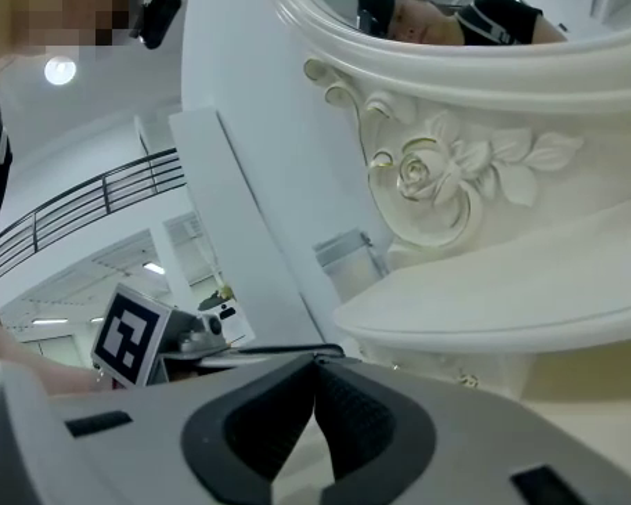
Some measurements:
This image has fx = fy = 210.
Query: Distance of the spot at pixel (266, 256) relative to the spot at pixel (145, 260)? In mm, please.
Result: 4170 mm
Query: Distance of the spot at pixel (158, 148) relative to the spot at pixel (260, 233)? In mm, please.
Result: 4346 mm
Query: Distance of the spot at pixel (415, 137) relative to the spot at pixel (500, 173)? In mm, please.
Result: 86 mm
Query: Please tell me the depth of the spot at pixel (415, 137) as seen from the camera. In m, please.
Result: 0.181 m
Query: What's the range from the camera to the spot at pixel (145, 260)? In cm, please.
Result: 352.8 cm
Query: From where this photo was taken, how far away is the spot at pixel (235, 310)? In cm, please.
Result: 201.1 cm
